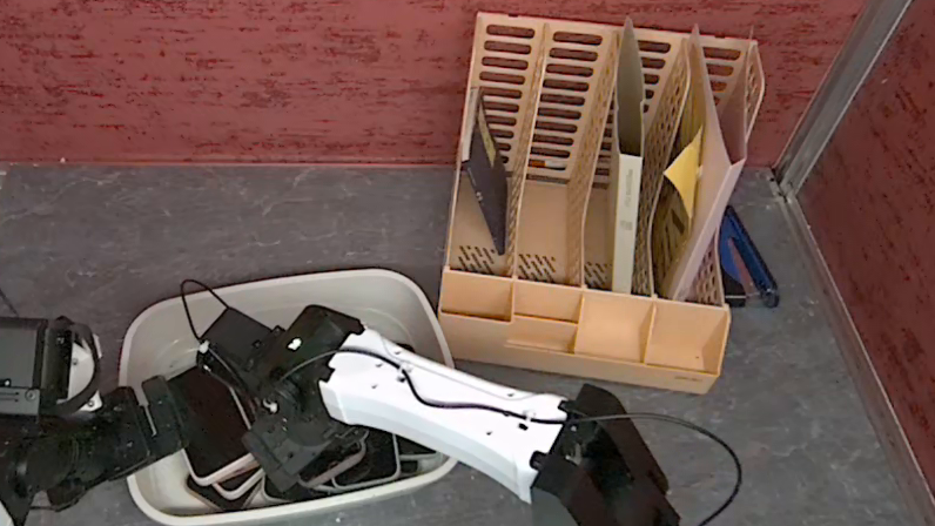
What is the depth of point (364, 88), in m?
1.161
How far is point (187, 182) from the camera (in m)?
1.222
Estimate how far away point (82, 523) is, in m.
0.905
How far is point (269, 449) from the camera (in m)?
0.818
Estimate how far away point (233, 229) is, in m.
1.167
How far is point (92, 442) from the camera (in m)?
0.667
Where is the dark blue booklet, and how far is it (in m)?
(483, 167), 1.120 m
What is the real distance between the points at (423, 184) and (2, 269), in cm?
59.0
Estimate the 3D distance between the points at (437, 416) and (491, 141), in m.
0.613
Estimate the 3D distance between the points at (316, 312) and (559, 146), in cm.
61.3
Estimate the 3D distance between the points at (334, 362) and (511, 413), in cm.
14.0
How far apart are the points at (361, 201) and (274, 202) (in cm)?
12.3
